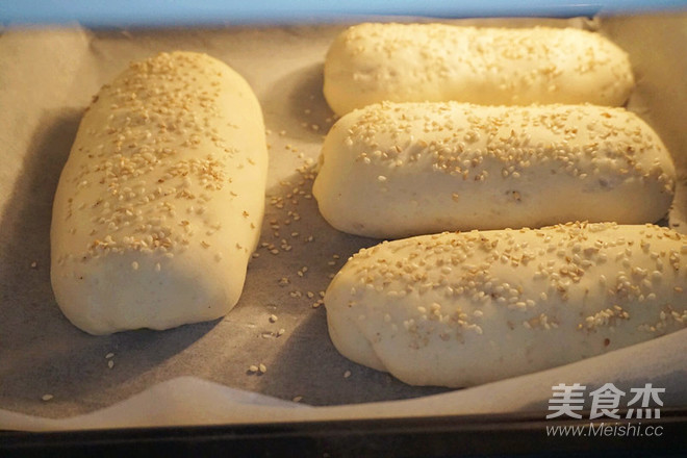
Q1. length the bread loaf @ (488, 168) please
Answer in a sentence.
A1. The physical length of the bread loaf @ (488, 168) comes to roughly 14 cm.

